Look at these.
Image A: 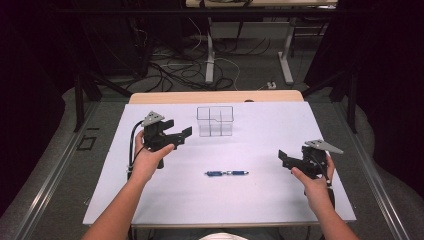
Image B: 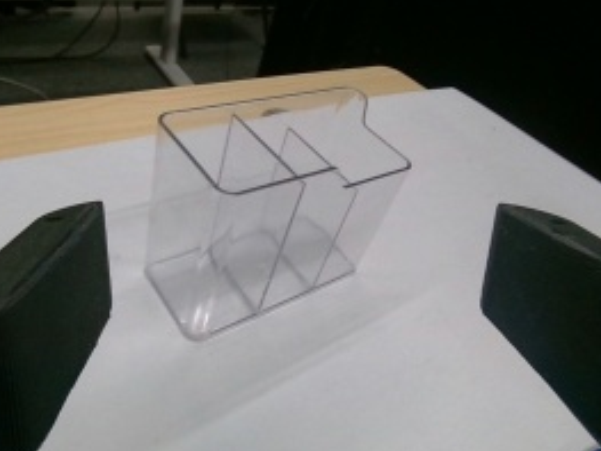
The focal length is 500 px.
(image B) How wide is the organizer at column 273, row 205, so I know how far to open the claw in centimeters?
Around 14.4 centimetres
